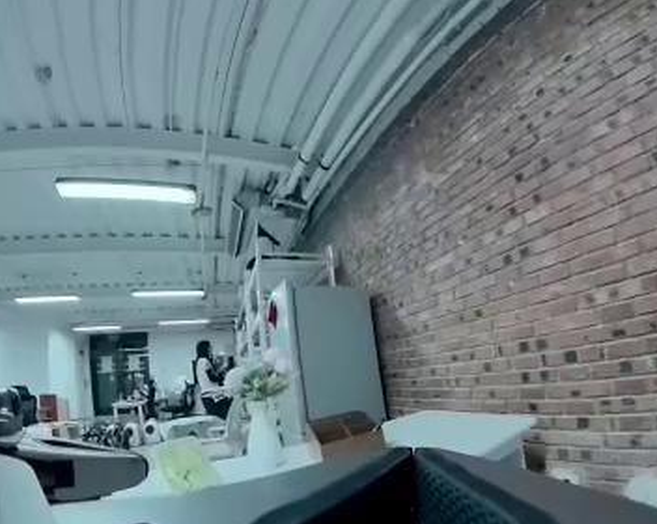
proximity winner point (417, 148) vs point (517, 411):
Point (517, 411)
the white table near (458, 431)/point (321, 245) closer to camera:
The white table near (458, 431)
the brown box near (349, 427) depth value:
0.7 metres
